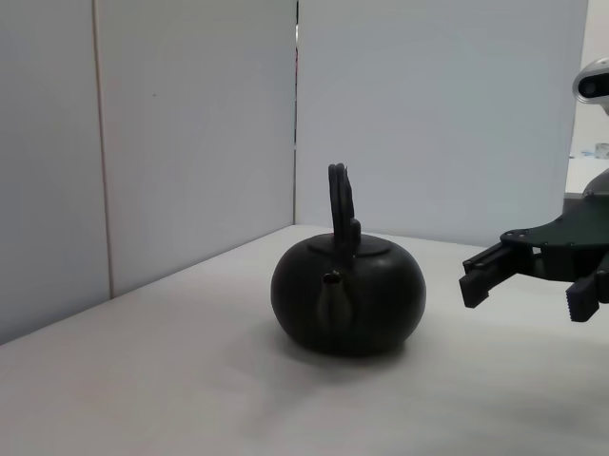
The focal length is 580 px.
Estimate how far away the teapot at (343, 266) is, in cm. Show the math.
Real size ~ 12.0 cm
Endpoints: (298, 243), (424, 309)
Size in the image = sqrt((424 - 298)**2 + (309 - 243)**2) = 142 px
Distance from the camera = focal length * real size / size in the image = 580 * 12.0 / 142 = 49.0 cm
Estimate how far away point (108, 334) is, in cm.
52.3
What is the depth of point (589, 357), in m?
0.486
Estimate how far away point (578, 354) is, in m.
0.492
